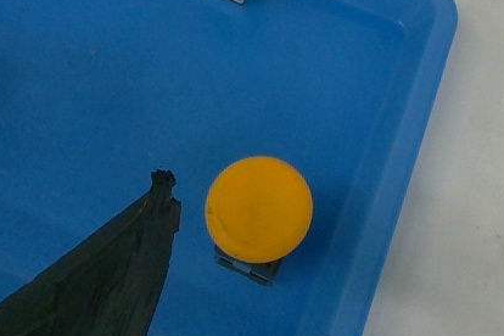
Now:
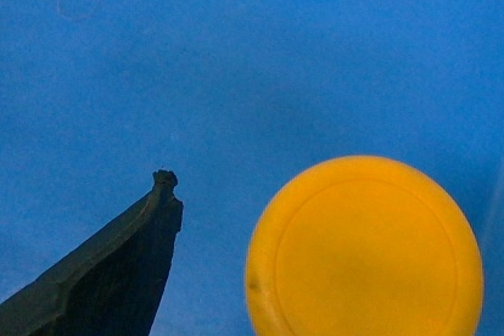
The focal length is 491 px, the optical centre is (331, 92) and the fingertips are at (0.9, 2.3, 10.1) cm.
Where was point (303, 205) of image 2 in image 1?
[233, 177]
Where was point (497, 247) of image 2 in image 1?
[347, 217]
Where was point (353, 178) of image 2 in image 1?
[257, 166]
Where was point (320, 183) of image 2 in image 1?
[242, 168]
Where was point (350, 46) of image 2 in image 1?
[266, 92]
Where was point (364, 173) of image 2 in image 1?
[264, 164]
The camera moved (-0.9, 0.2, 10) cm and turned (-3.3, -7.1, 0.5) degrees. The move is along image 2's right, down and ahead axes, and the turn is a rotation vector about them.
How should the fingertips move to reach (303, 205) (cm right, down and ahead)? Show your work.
In image 1: (233, 177)
Lens distortion: small
Without the rotation = (233, 177) rotated by (3.3, 7.1, -0.5) degrees = (296, 148)
Parallax in y = 148 - 205 = -57 px
Pixels from centre = 148 - 92 = 56 px
Depth = (focal length * move down - pixels from centre * move ahead) / parallax = (491 * 0.2 - 56 * 10) / (-57) = (98.2 - 560) / (-57) = -461.8 / (-57) = 8.1 cm
Right of the camera = (x - centre x) * depth / focal length = (303 - 331) * 8.1 / 491 = -0.5 cm
Down from the camera = (y - centre y) * depth / focal length = (205 - 92) * 8.1 / 491 = 1.9 cm
From the fingertips = (right, down, depth) - fingertips = (-0.5, 1.9, 8.1) - (0.9, 2.3, 10.1) = (-1.4, -0.4, -2.0) cm
Between the fingers? maybe
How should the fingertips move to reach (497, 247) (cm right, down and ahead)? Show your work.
In image 1: (347, 217)
Lens distortion: small
Without the rotation = (347, 217) rotated by (3.3, 7.1, -0.5) degrees = (409, 188)
Parallax in x = 409 - 497 = -88 px
Pixels from centre = 409 - 331 = 78 px
Depth = (focal length * move right - pixels from centre * move ahead) / parallax = (491 * (-0.9) - 78 * 10) / (-88) = (-441.9 - 780) / (-88) = -1221.9 / (-88) = 13.9 cm
Right of the camera = (x - centre x) * depth / focal length = (497 - 331) * 13.9 / 491 = 4.7 cm
Down from the camera = (y - centre y) * depth / focal length = (247 - 92) * 13.9 / 491 = 4.4 cm
From the fingertips = (right, down, depth) - fingertips = (4.7, 4.4, 13.9) - (0.9, 2.3, 10.1) = (3.8, 2.1, 3.8) cm
Between the fingers? no
